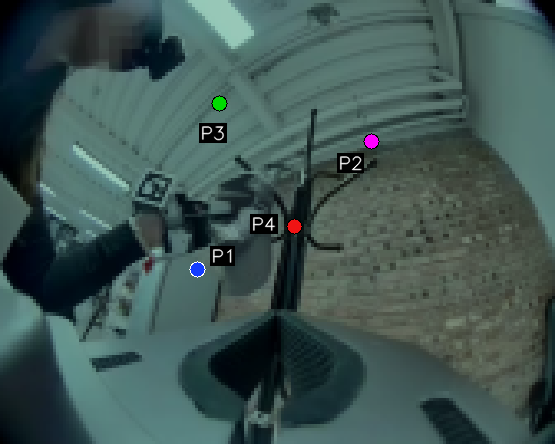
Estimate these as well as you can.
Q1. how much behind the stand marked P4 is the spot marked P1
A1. 29.1 inches

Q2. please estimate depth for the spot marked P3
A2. 51.5 inches

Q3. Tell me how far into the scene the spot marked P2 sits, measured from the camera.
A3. 47.1 inches

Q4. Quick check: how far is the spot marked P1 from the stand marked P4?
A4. 42.0 inches

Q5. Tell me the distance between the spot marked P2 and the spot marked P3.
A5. 60.5 inches

